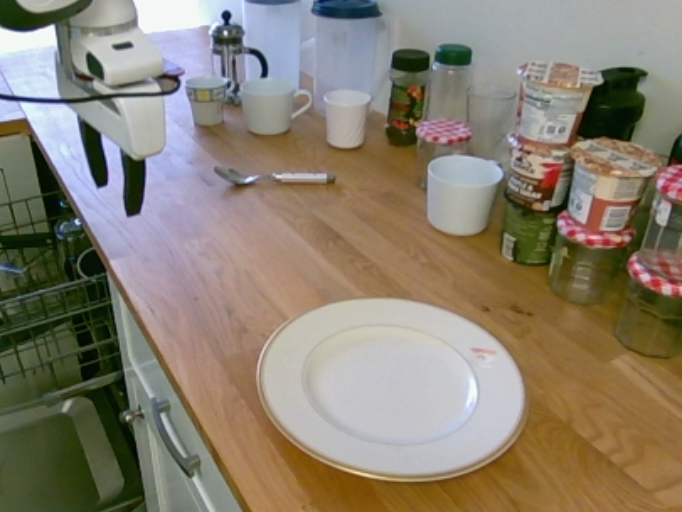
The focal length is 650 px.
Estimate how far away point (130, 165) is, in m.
0.728
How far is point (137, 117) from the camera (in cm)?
66.1
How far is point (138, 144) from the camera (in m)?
0.674
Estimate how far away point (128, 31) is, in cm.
67.1
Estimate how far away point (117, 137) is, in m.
0.702
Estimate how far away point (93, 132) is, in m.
0.790
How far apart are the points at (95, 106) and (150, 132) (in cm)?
9.3
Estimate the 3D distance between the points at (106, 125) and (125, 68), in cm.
9.2
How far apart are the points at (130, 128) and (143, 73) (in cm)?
5.7
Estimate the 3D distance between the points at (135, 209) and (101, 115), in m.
0.117
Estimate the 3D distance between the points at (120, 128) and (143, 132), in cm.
3.3
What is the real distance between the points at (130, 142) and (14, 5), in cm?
16.3
